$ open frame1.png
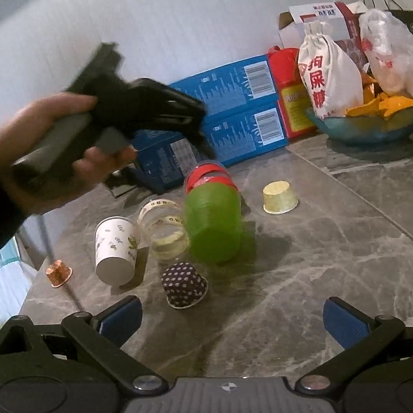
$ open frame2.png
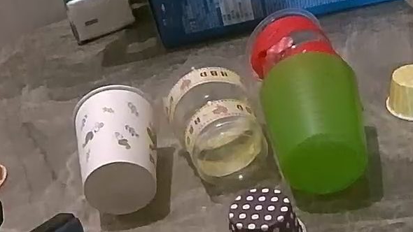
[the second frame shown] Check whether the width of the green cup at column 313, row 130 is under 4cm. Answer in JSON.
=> {"estimate": false}
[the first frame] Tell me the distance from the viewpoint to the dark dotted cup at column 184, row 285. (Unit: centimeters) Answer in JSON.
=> {"estimate_cm": 27.7}
